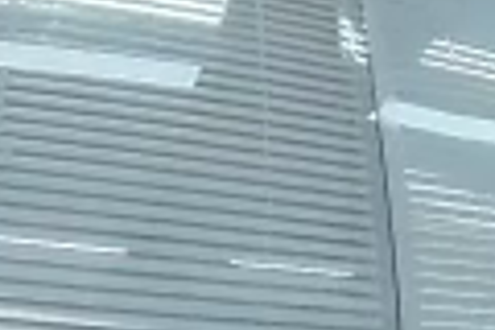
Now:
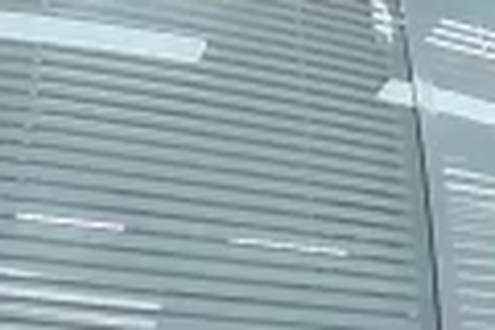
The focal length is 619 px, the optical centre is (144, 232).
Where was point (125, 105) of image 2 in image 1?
[90, 130]
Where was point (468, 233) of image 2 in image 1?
[459, 251]
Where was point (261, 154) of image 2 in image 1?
[226, 176]
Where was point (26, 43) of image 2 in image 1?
out of view
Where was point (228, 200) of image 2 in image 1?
[192, 222]
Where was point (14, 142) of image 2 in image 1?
out of view
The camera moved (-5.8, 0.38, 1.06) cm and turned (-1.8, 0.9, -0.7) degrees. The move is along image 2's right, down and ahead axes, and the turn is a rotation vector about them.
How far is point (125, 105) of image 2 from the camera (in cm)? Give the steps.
Same point in image 1: (90, 130)
Lens distortion: small
Corrected for the turn = (90, 130) rotated by (1.8, -0.9, 0.7) degrees = (81, 109)
Disparity in x = 81 − 125 = -44 px
Pixels from centre = 81 − 144 = -63 px
Depth = (focal length × move right − pixels from centre × move ahead) ÷ disparity = (619 × (-5.8) − (-63) × 1.06) ÷ (-44) = (-3590.2 − (-66.78)) ÷ (-44) = -3523.42 ÷ (-44) = 80.1 cm
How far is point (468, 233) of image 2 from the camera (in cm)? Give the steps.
Same point in image 1: (459, 251)
Lens distortion: too large to triangulate
Depth by eye ≈ 82.6 cm
